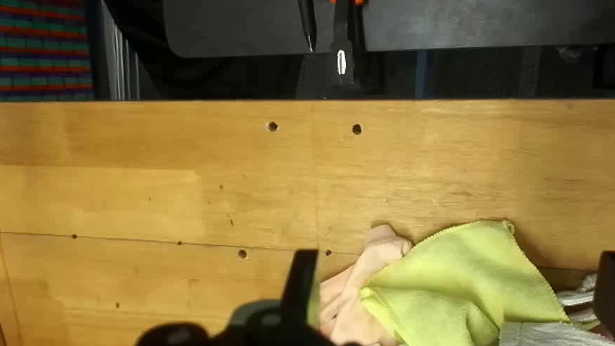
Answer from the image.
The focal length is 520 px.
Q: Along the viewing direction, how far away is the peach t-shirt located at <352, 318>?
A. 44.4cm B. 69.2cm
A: A
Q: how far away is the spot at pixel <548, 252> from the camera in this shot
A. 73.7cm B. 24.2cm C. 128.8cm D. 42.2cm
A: D
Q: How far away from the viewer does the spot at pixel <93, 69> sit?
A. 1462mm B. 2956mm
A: A
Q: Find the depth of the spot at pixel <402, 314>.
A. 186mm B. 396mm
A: B
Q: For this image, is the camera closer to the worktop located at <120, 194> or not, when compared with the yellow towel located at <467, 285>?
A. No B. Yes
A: A
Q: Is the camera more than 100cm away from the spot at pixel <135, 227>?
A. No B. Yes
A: A
